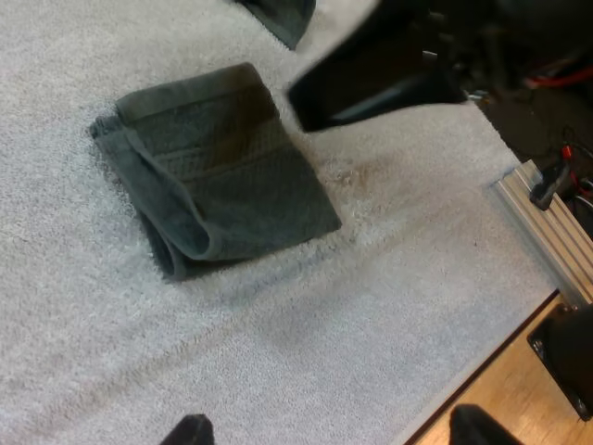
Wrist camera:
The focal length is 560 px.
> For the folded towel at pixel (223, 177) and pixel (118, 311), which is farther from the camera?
Looks like the folded towel at pixel (223, 177).
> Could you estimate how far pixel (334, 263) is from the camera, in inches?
Roughly 18 inches.
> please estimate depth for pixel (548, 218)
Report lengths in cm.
Roughly 63 centimeters.
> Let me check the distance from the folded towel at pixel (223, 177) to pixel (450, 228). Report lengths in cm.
About 24 centimeters, straight-line.
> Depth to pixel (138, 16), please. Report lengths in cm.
It's roughly 47 centimeters from the lens.
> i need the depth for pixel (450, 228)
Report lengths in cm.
Roughly 55 centimeters.
